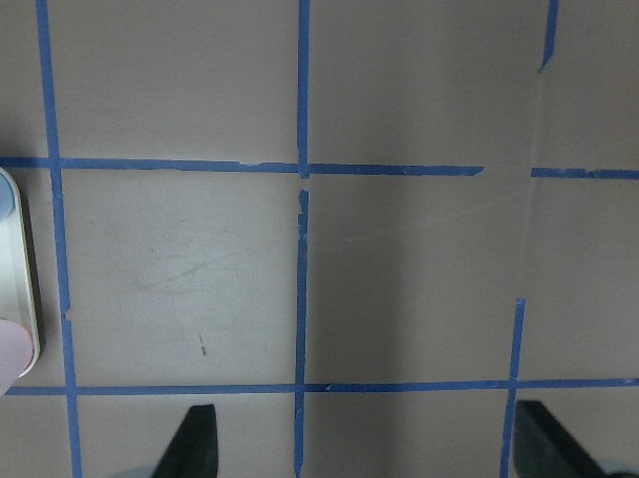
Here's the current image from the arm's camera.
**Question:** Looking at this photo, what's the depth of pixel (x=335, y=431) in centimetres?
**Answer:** 54.3

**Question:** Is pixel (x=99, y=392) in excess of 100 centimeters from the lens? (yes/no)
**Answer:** No.

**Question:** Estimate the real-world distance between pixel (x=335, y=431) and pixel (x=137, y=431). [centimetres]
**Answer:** 21.4

